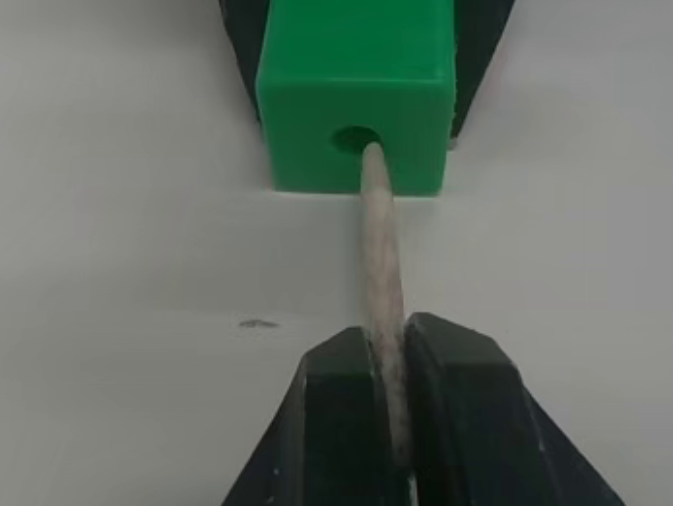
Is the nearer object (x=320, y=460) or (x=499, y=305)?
(x=320, y=460)

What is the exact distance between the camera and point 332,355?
0.09 m

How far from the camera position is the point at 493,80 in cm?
13.9

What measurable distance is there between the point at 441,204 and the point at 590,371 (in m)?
0.04

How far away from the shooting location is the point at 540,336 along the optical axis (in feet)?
0.38

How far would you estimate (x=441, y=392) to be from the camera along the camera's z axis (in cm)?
7.5

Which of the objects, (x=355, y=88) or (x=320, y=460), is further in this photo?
(x=355, y=88)

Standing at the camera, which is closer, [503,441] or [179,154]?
[503,441]

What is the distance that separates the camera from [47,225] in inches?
5.04

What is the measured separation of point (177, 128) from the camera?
0.14 meters

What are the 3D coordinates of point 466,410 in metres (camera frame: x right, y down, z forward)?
(0.012, 0.015, 0.072)

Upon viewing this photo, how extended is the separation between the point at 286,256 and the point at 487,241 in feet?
0.11

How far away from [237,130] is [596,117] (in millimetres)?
63

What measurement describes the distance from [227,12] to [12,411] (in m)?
0.07

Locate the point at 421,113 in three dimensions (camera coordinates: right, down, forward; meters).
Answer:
(0.012, -0.020, 0.112)

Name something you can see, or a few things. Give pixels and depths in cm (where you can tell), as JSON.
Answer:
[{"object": "thin green lace", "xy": [381, 258]}, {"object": "small darker green plastic cube", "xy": [355, 64], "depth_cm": 10.9}]

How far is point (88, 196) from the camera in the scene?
5.13 inches

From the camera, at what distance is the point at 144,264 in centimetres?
12.4
